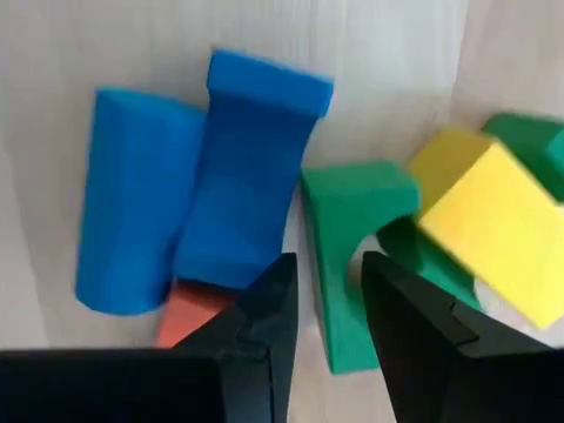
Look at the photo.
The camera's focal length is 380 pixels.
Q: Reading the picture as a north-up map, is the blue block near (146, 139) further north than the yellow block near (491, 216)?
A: Yes.
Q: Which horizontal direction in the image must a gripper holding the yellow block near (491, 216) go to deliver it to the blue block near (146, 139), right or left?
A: Left.
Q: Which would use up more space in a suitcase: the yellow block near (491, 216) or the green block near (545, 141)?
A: The yellow block.
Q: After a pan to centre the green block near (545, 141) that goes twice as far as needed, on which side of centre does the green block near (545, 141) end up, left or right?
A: Left.
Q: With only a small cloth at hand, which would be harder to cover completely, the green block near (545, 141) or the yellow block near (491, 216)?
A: The yellow block.
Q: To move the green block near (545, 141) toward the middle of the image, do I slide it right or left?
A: Left.
